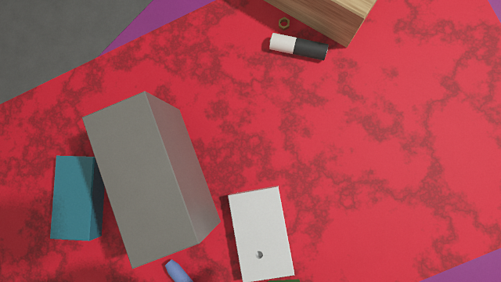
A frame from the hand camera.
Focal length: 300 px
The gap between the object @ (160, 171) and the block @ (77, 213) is 3 cm.
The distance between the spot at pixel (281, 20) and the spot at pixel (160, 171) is 17 cm.
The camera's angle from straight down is 7 deg.
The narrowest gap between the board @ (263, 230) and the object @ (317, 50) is 12 cm.
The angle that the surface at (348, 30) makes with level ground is 90 deg.
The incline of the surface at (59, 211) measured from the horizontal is 0 deg.
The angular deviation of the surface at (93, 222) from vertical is 2 deg.
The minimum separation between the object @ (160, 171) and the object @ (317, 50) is 10 cm.
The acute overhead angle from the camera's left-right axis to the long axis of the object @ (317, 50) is 14 deg.
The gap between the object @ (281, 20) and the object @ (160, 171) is 12 cm.
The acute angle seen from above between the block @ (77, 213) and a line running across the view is 88 deg.
